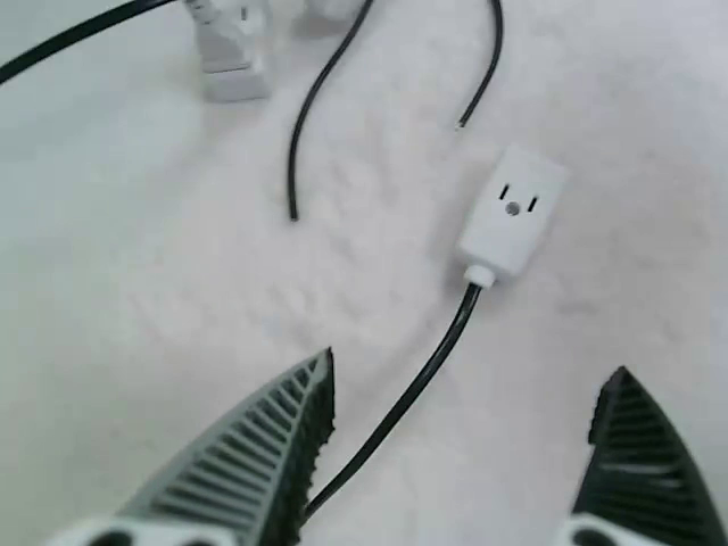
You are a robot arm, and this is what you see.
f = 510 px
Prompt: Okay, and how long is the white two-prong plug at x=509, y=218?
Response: 6.2 centimetres.

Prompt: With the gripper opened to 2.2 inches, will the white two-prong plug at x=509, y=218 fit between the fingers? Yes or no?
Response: Yes.

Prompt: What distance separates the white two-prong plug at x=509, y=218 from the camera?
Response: 21.8 centimetres.

